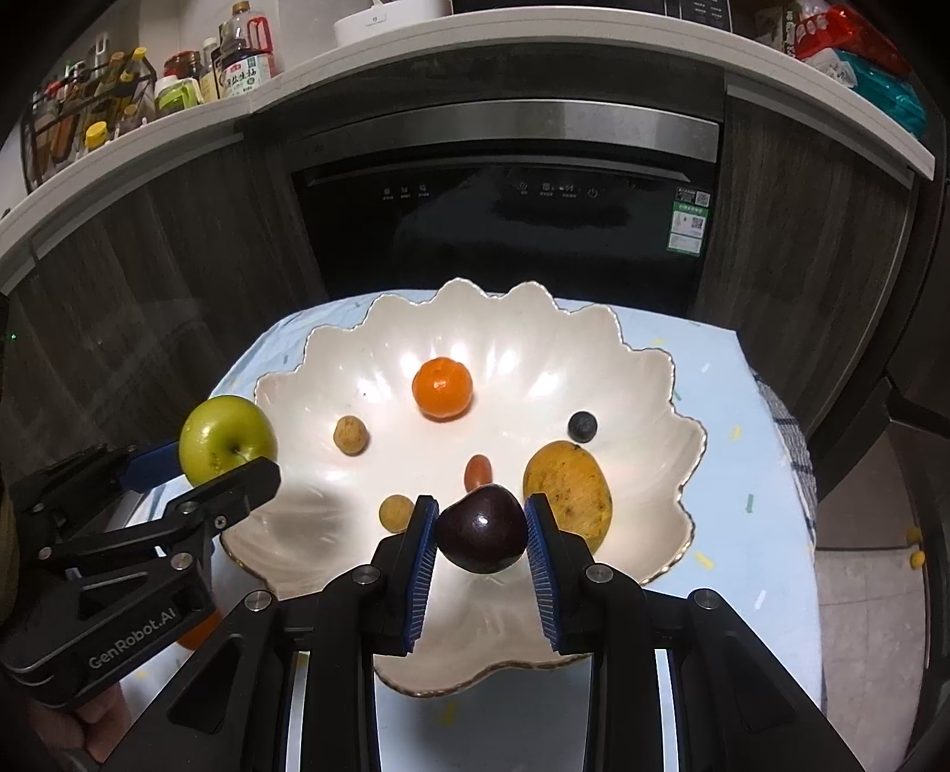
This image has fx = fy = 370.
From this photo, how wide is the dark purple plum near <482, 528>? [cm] 2.7 centimetres
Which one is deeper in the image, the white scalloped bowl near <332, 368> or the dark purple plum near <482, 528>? the white scalloped bowl
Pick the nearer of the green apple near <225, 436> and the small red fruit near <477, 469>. the green apple
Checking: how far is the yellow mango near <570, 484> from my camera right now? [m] 0.187 metres
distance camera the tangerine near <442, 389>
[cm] 25.4 centimetres
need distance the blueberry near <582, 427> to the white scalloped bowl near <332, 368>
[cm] 19.3 centimetres
